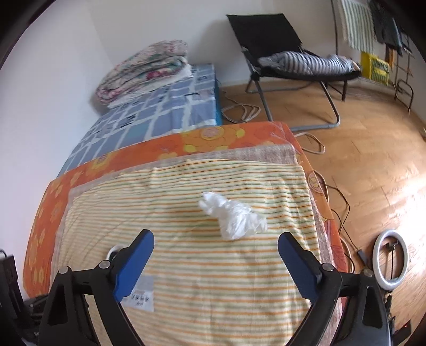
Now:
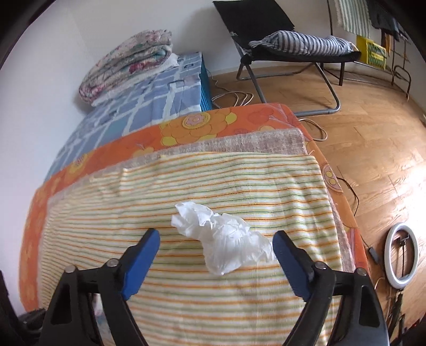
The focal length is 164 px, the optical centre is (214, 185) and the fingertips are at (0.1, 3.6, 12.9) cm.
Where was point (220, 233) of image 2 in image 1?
[232, 211]
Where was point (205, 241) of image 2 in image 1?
[221, 218]
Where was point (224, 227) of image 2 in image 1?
[234, 207]
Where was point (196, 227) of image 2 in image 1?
[215, 208]
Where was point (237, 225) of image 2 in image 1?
[243, 207]
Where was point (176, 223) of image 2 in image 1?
[202, 205]
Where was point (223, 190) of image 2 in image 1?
[233, 186]
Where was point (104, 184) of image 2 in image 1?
[134, 179]
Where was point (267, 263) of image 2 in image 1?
[262, 235]
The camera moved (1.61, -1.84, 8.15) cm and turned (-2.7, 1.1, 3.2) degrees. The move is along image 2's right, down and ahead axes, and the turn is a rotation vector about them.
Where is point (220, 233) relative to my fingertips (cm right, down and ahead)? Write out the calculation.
In image 1: (232, 211)
Lens distortion: small
Without the rotation = (232, 211) rotated by (2.7, -1.1, -3.2) degrees = (230, 202)
Disparity in y = 202 - 233 = -31 px
Pixels from centre = 202 - 185 = 17 px
Depth = (focal length * move down - pixels from centre * move ahead) / disparity = (164 * (-1.84) - 17 * 8.15) / (-31) = (-301.76 - 138.55) / (-31) = -440.31 / (-31) = 14.2 cm
Right of the camera = (x - centre x) * depth / focal length = (220 - 214) * 14.2 / 164 = 0.5 cm
Down from the camera = (y - centre y) * depth / focal length = (233 - 185) * 14.2 / 164 = 4.2 cm
Offset = (right, down, depth) - fingertips = (0.5, 4.2, 14.2) - (0.1, 3.6, 12.9) = (0.4, 0.6, 1.3) cm
Would closing now pinch that exact spot? maybe
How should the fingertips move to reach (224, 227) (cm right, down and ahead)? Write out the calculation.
In image 1: (234, 207)
Lens distortion: small
Without the rotation = (234, 207) rotated by (2.7, -1.1, -3.2) degrees = (232, 198)
Disparity in y = 198 - 227 = -29 px
Pixels from centre = 198 - 185 = 13 px
Depth = (focal length * move down - pixels from centre * move ahead) / disparity = (164 * (-1.84) - 13 * 8.15) / (-29) = (-301.76 - 105.95) / (-29) = -407.71 / (-29) = 14.1 cm
Right of the camera = (x - centre x) * depth / focal length = (224 - 214) * 14.1 / 164 = 0.9 cm
Down from the camera = (y - centre y) * depth / focal length = (227 - 185) * 14.1 / 164 = 3.6 cm
Offset = (right, down, depth) - fingertips = (0.9, 3.6, 14.1) - (0.1, 3.6, 12.9) = (0.8, 0.0, 1.2) cm
Would closing now pinch that exact spot? maybe
